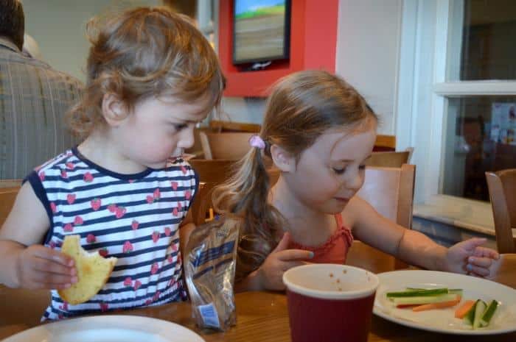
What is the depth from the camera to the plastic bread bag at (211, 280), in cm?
71.9
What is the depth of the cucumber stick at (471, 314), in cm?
73.9
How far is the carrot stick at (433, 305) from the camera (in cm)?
78.7
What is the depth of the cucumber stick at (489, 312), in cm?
73.4
